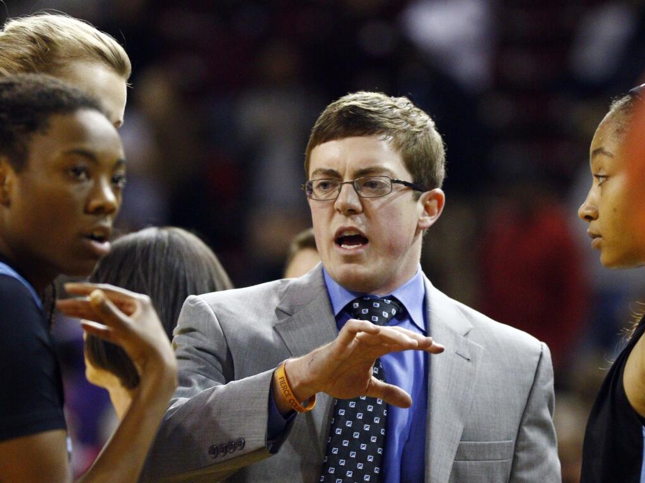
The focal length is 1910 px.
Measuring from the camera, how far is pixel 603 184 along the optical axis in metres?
5.55

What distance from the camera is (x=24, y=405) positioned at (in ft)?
11.3

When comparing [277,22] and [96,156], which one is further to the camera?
[277,22]

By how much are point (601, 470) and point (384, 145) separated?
1619 mm

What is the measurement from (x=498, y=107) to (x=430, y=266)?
9.34 feet

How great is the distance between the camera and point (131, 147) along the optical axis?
14.3 m

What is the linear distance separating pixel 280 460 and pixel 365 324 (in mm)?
1130

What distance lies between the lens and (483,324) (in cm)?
646

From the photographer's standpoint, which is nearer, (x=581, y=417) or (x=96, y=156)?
(x=96, y=156)

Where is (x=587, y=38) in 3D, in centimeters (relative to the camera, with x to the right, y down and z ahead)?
(228, -175, 1646)

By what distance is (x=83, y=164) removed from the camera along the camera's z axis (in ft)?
12.4

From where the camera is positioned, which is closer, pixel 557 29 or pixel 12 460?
pixel 12 460

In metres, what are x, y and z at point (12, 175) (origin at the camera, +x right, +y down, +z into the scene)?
(-0.61, -0.13, 3.76)

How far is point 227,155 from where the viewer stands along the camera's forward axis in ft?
50.4

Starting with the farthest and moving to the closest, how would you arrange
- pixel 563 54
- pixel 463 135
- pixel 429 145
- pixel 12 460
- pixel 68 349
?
1. pixel 563 54
2. pixel 463 135
3. pixel 68 349
4. pixel 429 145
5. pixel 12 460

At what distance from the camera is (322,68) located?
16203 mm

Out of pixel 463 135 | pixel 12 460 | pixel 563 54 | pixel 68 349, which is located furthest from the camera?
pixel 563 54

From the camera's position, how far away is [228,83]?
16.3 meters

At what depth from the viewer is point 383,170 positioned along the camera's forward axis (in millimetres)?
6308

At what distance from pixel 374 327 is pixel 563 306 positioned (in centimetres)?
944

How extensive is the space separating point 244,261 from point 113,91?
8.78m

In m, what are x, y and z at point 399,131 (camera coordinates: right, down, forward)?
(0.26, -0.37, 6.42)

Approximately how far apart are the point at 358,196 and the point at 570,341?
795 centimetres
